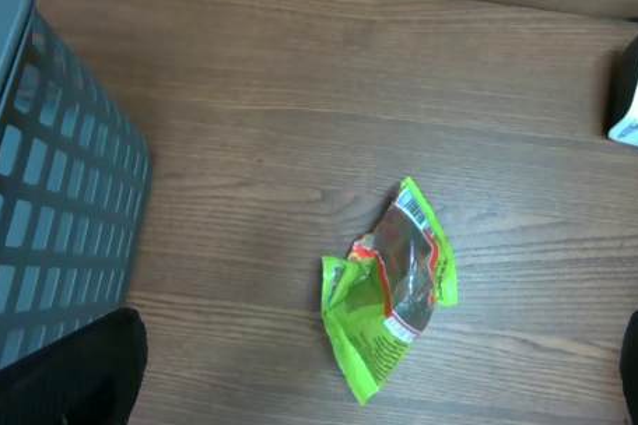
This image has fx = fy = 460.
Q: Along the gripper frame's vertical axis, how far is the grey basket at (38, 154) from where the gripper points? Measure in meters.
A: down by 0.037
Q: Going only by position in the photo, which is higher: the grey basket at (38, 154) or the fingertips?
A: the grey basket at (38, 154)
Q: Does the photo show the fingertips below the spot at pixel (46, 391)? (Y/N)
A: N
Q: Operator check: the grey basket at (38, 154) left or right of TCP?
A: left
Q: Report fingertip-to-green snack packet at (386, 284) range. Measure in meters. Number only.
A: 0.316
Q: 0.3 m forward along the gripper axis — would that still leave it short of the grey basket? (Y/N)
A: N
